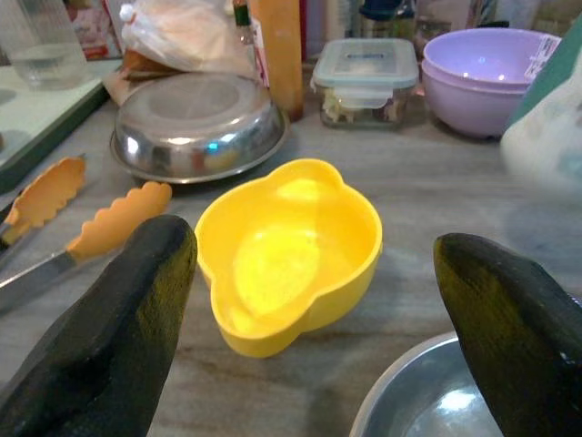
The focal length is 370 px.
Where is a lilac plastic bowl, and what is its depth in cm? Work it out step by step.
Location: (464, 54)
Endpoints: (423, 55), (531, 60)
Size in pixels = sqrt((531 - 423)**2 + (60 - 55)**2) = 108 px
Actual size ~ 11.7 cm
Depth = focal length * actual size / size in pixels = 370 * 11.7 / 108 = 40.1 cm
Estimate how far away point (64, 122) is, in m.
0.435
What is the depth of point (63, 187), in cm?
32.7
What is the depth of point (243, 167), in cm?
32.9
